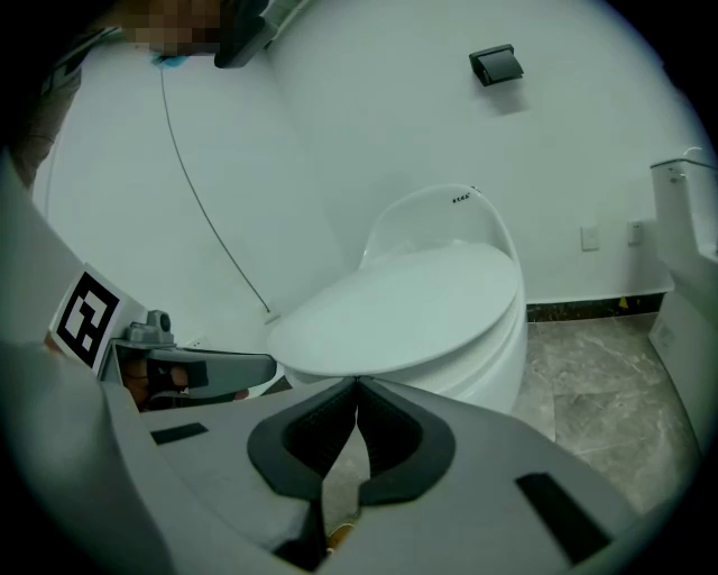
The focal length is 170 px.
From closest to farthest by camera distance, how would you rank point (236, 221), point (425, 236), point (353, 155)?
1. point (425, 236)
2. point (236, 221)
3. point (353, 155)

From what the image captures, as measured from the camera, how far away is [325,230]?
1.036 metres

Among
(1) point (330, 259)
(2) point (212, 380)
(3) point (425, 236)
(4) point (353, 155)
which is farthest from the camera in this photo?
(1) point (330, 259)

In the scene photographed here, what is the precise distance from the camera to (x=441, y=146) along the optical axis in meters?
0.539

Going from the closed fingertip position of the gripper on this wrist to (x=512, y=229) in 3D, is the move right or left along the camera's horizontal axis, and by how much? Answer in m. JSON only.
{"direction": "right", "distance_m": 0.602}

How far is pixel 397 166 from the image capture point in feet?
2.245

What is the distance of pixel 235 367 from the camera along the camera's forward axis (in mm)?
100

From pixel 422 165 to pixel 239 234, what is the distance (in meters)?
0.878

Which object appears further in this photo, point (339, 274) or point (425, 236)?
point (339, 274)

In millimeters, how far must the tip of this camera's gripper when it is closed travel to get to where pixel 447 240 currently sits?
437

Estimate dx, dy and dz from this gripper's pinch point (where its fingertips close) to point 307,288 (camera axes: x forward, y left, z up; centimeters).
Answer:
(82.5, 28.8, 4.7)

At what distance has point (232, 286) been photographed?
25.32 inches

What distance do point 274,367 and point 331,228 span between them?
1040mm

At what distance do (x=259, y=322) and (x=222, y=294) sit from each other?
0.212 m

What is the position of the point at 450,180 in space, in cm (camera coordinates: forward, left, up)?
(58.3, -37.3, 44.2)

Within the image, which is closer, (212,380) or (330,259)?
(212,380)

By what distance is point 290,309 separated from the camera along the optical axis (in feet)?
2.776

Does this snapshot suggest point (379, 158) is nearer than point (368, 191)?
Yes

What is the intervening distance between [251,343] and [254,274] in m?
0.321

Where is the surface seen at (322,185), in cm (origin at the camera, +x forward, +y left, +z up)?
(97.7, 24.1, 64.8)

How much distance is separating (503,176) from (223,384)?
0.879m

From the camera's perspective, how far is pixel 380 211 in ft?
2.733

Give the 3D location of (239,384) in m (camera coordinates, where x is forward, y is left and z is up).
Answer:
(0.102, 0.092, -0.075)

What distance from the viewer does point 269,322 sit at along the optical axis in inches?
29.98

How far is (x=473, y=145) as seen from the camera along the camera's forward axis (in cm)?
46.6

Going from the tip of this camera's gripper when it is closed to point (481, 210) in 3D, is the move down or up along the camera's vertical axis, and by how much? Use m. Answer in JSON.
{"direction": "up", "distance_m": 0.238}

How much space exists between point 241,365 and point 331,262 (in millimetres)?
982
